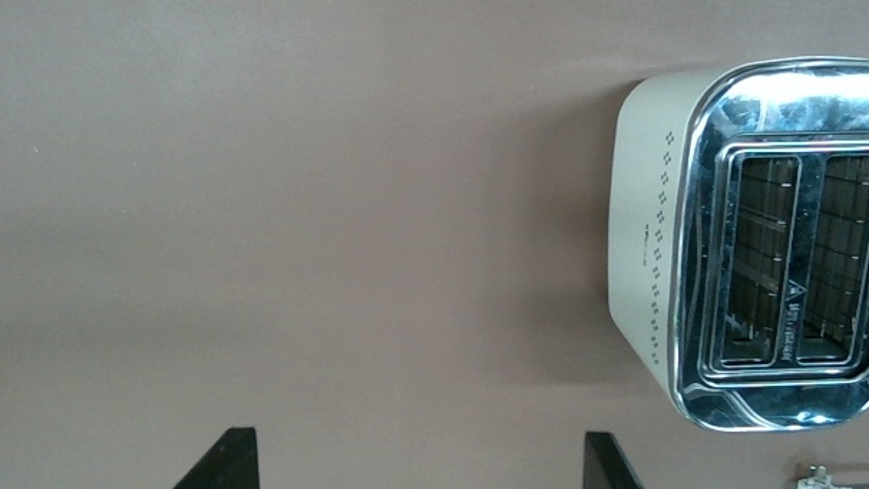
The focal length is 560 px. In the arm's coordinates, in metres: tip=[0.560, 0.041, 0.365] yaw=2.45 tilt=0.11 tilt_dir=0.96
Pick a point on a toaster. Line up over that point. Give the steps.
Toaster: pixel (763, 200)
Spot straight below the gripper: (443, 219)
Error right in the picture ≈ 0.213 m
Error up in the picture ≈ 0.039 m
Picture right, in the arm's axes = (cos(yaw), sin(yaw)) = (cos(2.45), sin(2.45)) = (-0.770, 0.638)
Picture up, in the arm's axes = (-sin(yaw), cos(yaw)) = (-0.638, -0.770)
Move = error right × picture right + error up × picture up = 0.213 × (-0.770, 0.638) + 0.039 × (-0.638, -0.770) = (-0.189, 0.106) m
Goal = tip + move = (0.560, 0.041) + (-0.189, 0.106) = (0.371, 0.147) m
Length of the move = √((-0.189)² + 0.106²) = 0.217 m
Lined up already (within 0.02 m)? 0.217 ≥ 0.02, so no
